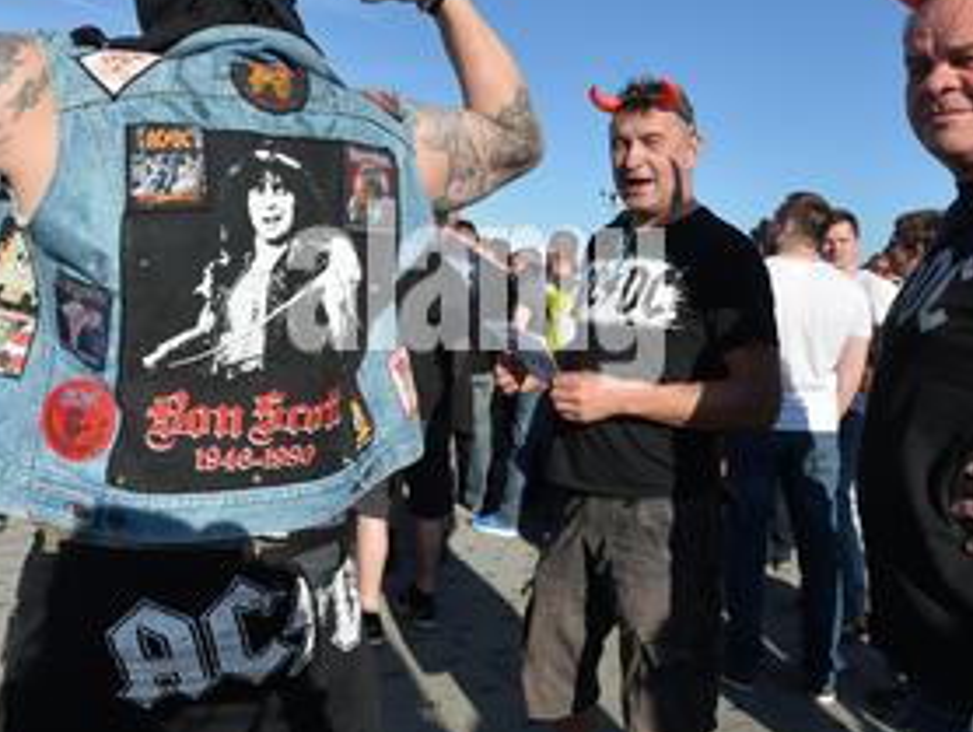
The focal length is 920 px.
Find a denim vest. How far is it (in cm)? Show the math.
Position in the image: (194, 302)
Edges: (64, 527), (327, 64)
Span in pixels = √((327 − 64)² + (527 − 64)²) = 532 px
Actual span ≈ 65.1 cm
Depth = focal length × actual span ÷ span in pixels = 920 × 65.1 ÷ 532 = 112.6 cm
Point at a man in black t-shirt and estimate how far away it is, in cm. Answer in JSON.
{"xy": [642, 467], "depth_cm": 190.1}
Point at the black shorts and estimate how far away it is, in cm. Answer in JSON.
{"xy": [187, 691], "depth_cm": 112.3}
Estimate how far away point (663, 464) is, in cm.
190.3
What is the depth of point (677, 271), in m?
1.918
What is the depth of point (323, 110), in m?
1.212
